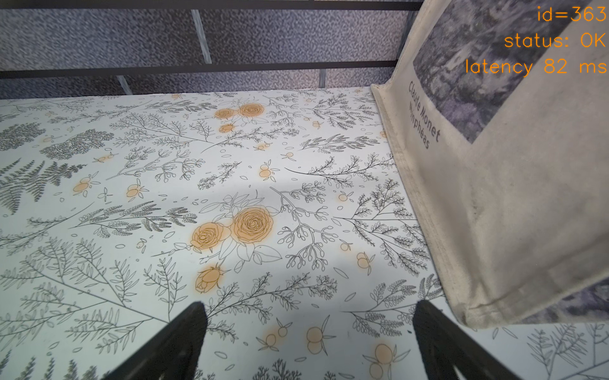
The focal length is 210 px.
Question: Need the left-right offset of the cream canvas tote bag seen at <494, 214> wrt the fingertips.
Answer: Should be 13.4 cm to the right.

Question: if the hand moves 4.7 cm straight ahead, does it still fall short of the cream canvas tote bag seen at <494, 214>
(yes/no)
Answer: yes

